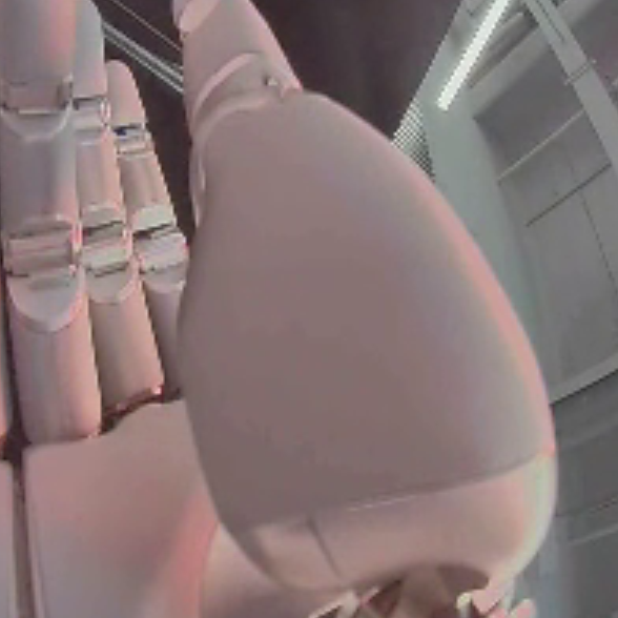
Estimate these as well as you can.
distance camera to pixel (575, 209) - 8.5 feet
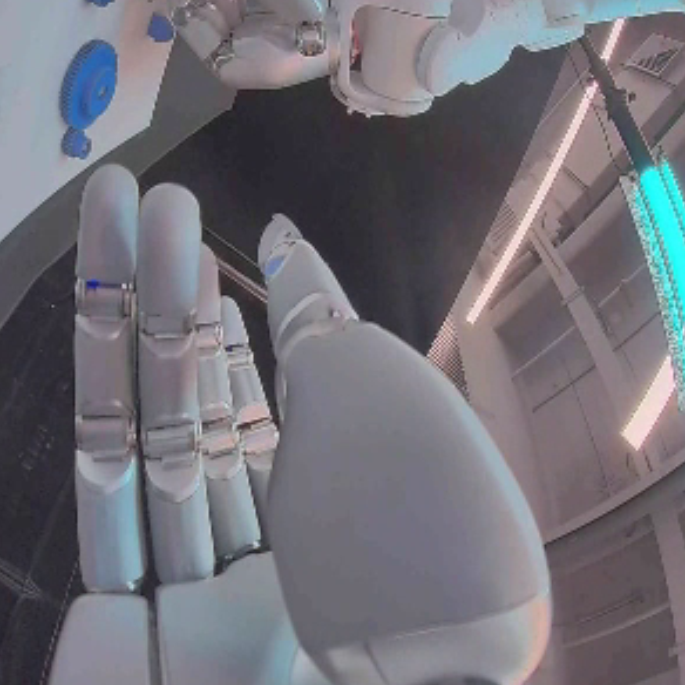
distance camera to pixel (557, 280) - 7.3 feet
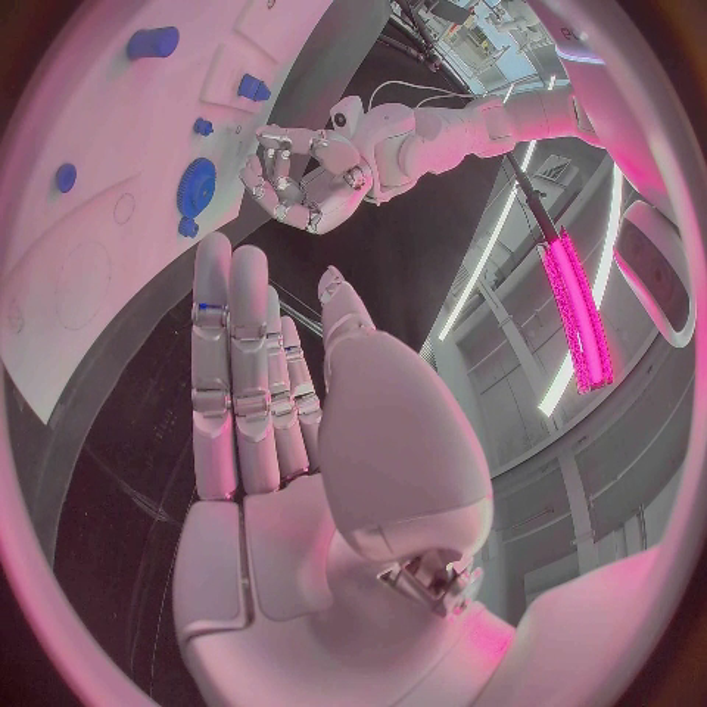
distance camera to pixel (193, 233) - 0.6 feet
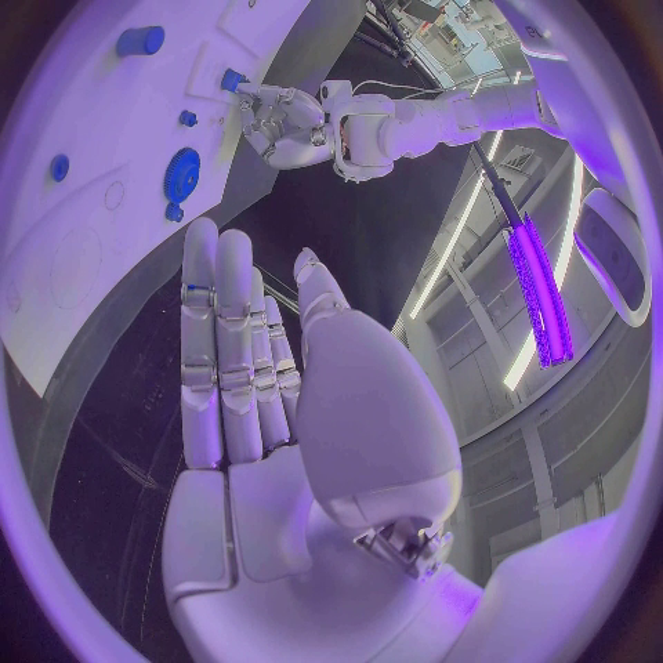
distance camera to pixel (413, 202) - 3.7 feet
